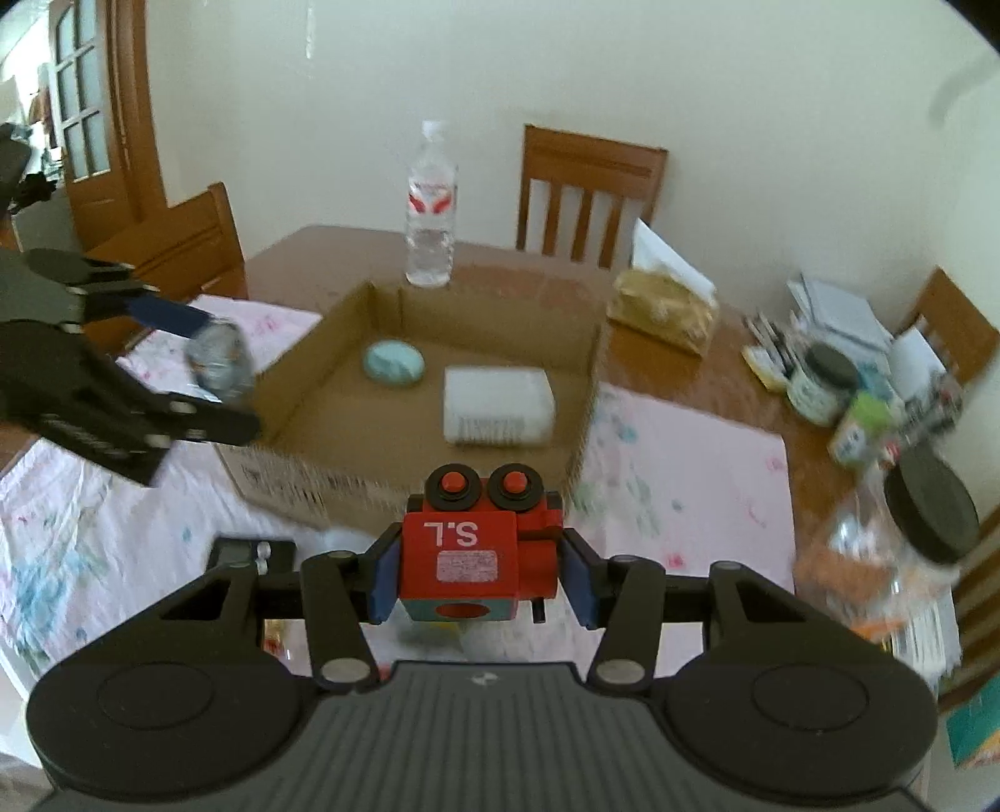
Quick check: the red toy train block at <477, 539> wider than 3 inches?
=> no
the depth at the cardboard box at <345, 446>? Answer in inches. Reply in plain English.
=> That's 14.4 inches.
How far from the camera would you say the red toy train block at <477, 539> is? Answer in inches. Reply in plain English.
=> The red toy train block at <477, 539> sits about 5.0 inches away.
